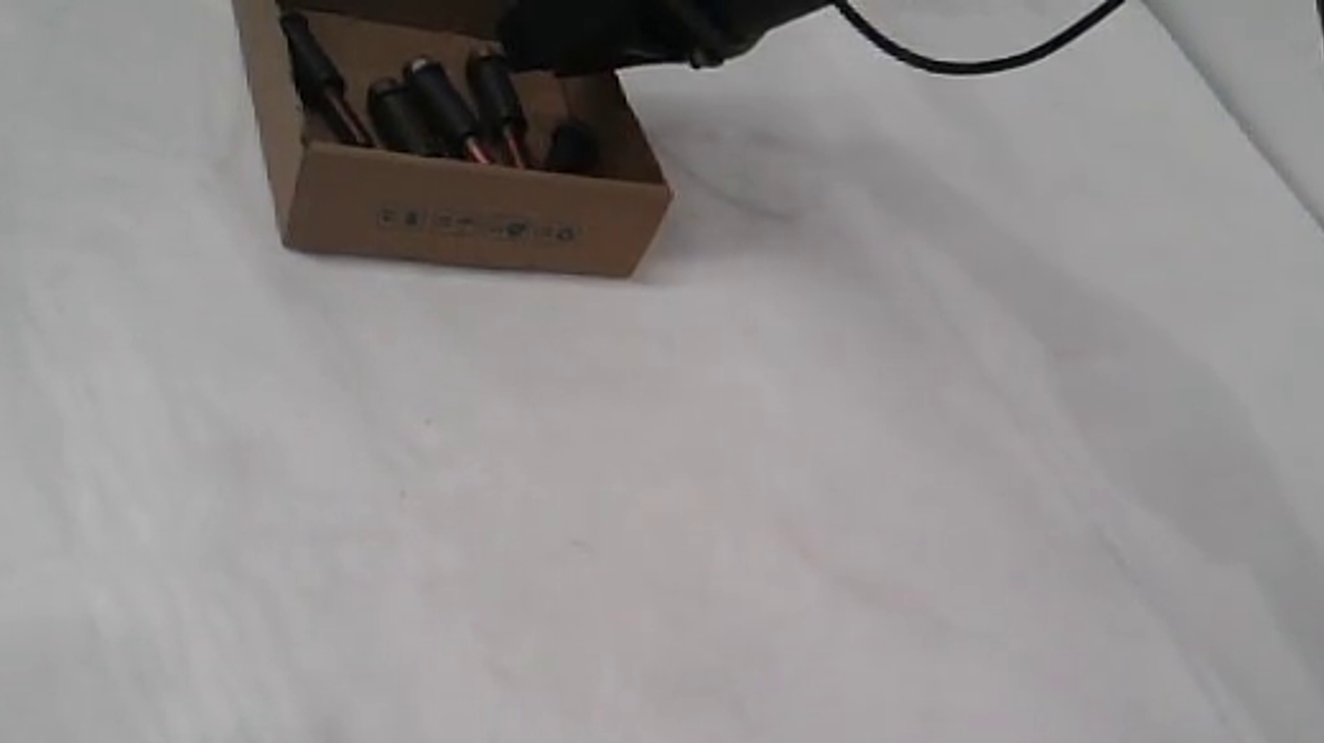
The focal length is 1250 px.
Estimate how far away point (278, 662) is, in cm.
39.5
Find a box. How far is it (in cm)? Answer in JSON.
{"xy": [467, 217], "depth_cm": 48.9}
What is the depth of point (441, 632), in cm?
42.3
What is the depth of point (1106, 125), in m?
0.797
